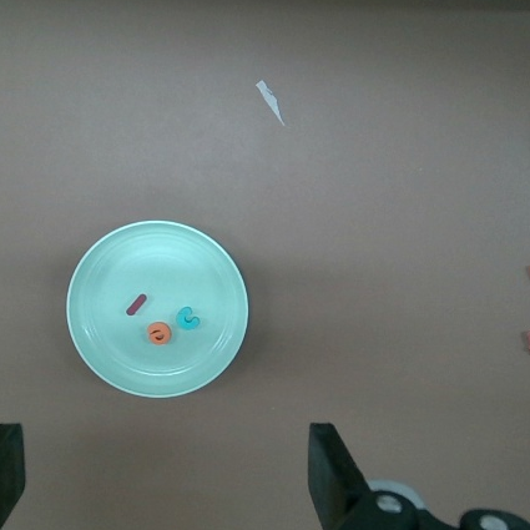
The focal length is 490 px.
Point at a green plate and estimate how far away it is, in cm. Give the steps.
Position in the image: (165, 261)
Opposite edges: (67, 309), (247, 309)
Apparent size = 247 − 67 = 180 px
Physical size ≈ 19.7 cm
Distance = focal length × physical size ÷ apparent size = 490 × 19.7 ÷ 180 = 53.6 cm
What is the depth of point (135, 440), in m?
0.57
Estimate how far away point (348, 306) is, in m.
0.55
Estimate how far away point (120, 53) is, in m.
0.52
